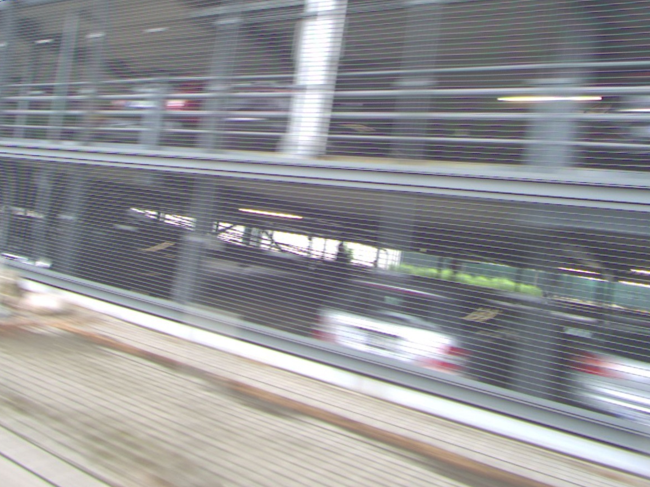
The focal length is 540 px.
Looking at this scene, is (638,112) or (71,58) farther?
(71,58)

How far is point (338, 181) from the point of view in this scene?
222 inches

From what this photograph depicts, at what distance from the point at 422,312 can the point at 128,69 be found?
5.05m

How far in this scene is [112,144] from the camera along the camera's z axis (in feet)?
29.1

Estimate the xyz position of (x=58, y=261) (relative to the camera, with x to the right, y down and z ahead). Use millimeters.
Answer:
(-3861, 262, 7668)

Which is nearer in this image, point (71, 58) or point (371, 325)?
point (371, 325)

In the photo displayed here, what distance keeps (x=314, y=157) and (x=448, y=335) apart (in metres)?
2.27

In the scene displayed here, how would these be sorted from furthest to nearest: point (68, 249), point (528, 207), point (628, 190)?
point (68, 249), point (528, 207), point (628, 190)

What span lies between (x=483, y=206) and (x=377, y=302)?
139cm

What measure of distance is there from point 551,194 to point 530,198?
0.16 metres

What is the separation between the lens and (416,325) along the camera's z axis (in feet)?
18.4

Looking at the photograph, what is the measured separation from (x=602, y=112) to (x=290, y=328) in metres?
7.24

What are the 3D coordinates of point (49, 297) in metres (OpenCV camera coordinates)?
(-3.45, 0.65, 6.63)

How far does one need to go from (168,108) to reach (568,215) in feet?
15.9

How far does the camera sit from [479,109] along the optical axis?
499 centimetres

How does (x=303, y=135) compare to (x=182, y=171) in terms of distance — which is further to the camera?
(x=182, y=171)

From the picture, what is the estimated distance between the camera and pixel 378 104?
549 cm

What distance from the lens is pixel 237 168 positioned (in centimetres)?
625

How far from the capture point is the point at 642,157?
4.43 meters

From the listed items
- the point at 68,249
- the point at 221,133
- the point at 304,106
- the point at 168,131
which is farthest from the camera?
the point at 68,249

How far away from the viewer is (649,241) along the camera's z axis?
4.80m

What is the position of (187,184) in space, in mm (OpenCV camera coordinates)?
(-2043, -844, 7927)

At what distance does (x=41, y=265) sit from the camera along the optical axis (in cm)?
817
